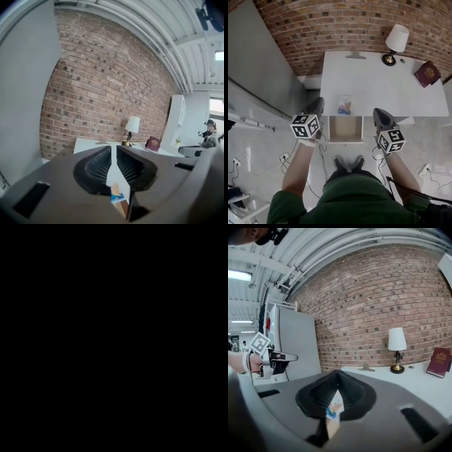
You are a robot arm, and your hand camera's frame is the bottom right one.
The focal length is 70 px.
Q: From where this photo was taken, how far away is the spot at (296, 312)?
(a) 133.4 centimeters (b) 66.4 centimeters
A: b
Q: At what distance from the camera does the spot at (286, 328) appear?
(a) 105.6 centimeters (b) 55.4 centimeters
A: b
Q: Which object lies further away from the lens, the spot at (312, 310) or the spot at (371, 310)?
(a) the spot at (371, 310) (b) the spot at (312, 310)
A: b
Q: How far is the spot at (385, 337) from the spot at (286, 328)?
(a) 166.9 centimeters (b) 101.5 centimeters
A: b
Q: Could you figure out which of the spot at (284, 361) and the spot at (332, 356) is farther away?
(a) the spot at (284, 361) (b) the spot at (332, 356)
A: b
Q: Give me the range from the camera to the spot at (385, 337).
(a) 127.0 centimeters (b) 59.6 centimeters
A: b
